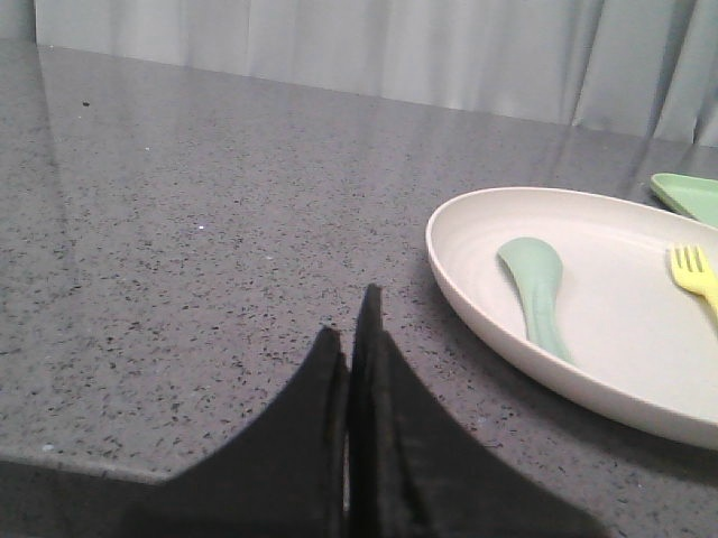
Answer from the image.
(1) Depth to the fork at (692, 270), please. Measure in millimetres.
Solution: About 337 mm from the camera.
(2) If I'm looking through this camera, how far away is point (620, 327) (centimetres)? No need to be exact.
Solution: Depth: 29 cm.
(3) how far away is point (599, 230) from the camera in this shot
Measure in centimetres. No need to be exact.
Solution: Its depth is about 38 cm.
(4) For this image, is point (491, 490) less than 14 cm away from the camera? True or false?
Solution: True.
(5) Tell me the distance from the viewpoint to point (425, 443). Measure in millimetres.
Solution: That's 75 mm.
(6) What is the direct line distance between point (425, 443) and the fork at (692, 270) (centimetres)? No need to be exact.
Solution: About 33 cm.
